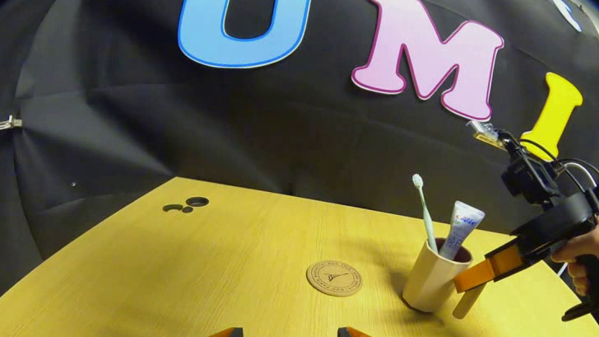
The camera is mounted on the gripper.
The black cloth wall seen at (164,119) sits 59.2 cm from the camera.
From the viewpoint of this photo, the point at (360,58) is 49.9 cm away.
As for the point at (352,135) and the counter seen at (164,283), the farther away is the point at (352,135).
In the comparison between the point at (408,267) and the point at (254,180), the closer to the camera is the point at (408,267).
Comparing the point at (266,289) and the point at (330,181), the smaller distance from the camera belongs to the point at (266,289).
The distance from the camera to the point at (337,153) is 61.1 cm.
